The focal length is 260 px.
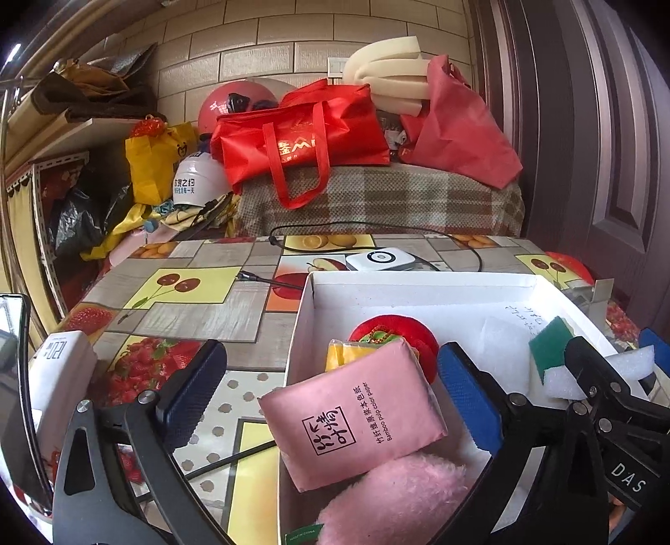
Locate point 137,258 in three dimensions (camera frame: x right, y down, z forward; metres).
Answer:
(-0.368, -0.029, 0.387)

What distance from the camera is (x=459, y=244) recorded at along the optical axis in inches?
17.27

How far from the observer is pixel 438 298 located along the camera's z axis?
0.848 ft

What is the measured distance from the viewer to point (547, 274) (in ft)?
1.08

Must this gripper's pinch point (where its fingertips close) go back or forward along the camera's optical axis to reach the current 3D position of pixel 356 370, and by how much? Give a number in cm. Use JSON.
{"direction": "back", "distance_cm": 3.1}

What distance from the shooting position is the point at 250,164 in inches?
19.34

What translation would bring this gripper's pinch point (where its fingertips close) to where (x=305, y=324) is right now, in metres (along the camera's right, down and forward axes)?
(-0.021, 0.007, 0.080)

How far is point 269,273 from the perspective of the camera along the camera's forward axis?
349 millimetres

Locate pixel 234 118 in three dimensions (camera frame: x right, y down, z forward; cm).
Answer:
(-22.4, -35.8, 48.6)

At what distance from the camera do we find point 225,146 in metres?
0.49

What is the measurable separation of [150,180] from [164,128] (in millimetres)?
159

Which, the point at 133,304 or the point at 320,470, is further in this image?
the point at 133,304

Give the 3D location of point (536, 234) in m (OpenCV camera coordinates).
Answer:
(0.585, -0.113, 0.562)

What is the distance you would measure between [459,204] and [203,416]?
605mm

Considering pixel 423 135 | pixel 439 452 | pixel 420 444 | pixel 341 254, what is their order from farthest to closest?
1. pixel 423 135
2. pixel 341 254
3. pixel 439 452
4. pixel 420 444

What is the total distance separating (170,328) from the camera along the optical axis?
23.6cm

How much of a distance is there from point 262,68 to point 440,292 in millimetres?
899

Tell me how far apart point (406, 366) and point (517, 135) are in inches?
31.34

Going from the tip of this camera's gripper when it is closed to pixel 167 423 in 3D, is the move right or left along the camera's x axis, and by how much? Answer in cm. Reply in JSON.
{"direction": "left", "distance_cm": 4.8}

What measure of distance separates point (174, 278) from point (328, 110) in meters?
0.44

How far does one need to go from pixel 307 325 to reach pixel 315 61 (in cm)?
88.2

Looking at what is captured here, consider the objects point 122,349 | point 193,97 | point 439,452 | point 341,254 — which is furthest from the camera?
point 193,97

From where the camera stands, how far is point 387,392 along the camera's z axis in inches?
3.67

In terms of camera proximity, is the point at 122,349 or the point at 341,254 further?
the point at 341,254

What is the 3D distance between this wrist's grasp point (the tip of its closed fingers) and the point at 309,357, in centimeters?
7.9

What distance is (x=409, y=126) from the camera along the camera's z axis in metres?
0.59

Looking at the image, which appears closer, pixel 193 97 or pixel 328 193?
pixel 328 193
